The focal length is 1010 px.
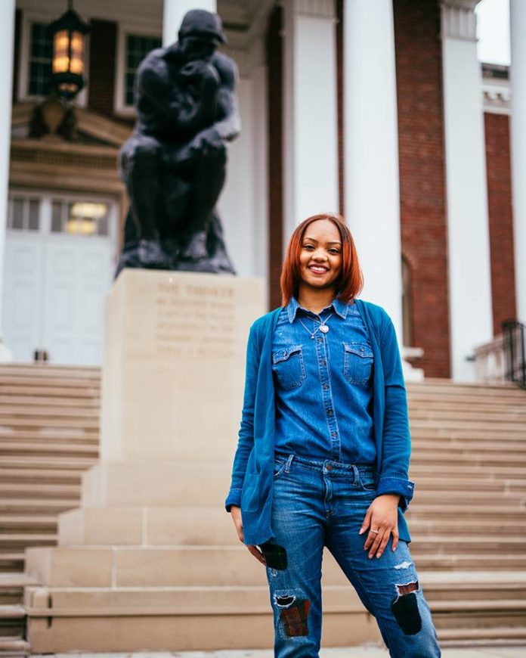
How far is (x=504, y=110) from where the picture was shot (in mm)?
22547

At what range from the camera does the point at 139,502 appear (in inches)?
264

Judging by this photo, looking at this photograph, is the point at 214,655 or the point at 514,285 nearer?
the point at 214,655

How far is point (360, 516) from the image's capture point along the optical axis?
114 inches

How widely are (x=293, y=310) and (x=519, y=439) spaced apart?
372 inches

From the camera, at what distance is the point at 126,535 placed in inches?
253

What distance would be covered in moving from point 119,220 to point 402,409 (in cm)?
1689

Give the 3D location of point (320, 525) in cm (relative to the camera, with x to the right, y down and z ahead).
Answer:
(17, 57, 293)

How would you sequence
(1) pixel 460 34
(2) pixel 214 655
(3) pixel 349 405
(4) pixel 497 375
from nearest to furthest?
(3) pixel 349 405 < (2) pixel 214 655 < (4) pixel 497 375 < (1) pixel 460 34

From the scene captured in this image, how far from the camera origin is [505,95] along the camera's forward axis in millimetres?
22500

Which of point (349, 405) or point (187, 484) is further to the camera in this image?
point (187, 484)

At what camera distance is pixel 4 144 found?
47.9 feet

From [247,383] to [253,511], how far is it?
435 millimetres

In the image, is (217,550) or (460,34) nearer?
(217,550)

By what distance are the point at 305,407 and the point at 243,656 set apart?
3.07 meters

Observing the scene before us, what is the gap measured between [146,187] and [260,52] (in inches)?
556

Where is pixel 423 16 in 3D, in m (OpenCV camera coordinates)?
(3.29, -6.40, 20.69)

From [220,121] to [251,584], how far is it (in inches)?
140

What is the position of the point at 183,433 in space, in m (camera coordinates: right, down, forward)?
(-0.57, 0.74, 7.18)

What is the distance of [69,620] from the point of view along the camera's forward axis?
5.71 m

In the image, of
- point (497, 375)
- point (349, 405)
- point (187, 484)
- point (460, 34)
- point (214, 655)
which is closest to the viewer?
point (349, 405)

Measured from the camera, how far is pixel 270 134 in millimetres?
20453

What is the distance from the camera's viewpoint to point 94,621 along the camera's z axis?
226 inches
